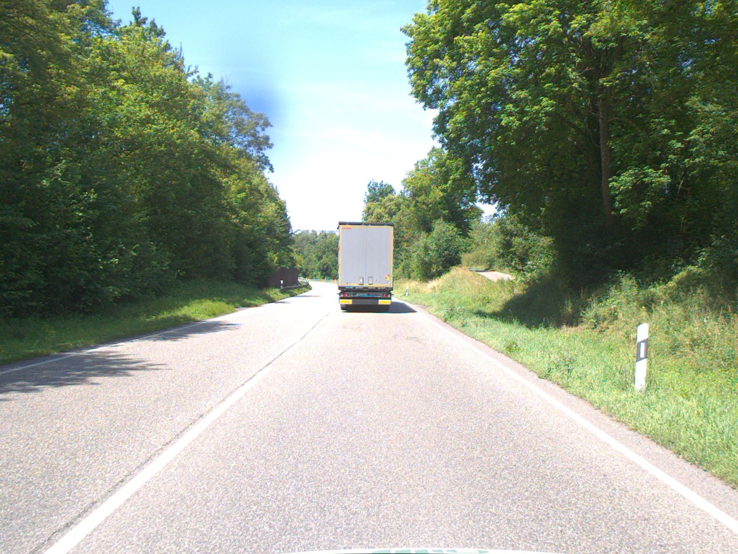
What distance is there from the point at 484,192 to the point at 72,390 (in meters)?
18.6

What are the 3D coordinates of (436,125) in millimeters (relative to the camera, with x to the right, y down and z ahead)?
(2528, -5437, 27967)

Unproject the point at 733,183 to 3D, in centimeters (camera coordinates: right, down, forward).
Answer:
(873, -214, 1760)

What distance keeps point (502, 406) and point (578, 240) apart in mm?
16080

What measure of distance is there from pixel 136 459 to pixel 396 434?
2.48 meters

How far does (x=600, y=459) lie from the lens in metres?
6.48

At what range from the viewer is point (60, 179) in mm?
26646

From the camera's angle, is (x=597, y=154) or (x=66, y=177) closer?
(x=597, y=154)

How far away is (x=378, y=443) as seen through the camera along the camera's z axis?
7.06 meters

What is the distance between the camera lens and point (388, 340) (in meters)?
19.2

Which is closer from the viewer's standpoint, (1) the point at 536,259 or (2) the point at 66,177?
(2) the point at 66,177

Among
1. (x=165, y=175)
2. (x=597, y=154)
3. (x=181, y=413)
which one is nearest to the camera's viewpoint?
(x=181, y=413)

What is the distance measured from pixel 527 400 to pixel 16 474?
6063 millimetres

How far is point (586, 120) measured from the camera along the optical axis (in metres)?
24.9

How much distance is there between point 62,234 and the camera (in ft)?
81.0

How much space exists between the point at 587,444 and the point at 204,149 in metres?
41.2

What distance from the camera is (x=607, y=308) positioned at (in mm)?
19795

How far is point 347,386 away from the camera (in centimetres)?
1095

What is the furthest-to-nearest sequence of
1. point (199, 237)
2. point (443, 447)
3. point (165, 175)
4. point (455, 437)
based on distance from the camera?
point (199, 237)
point (165, 175)
point (455, 437)
point (443, 447)

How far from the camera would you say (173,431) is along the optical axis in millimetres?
7572

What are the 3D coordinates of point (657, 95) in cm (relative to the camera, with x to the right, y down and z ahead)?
(652, -389, 1661)

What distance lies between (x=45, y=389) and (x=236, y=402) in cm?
295

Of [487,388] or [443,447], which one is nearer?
[443,447]
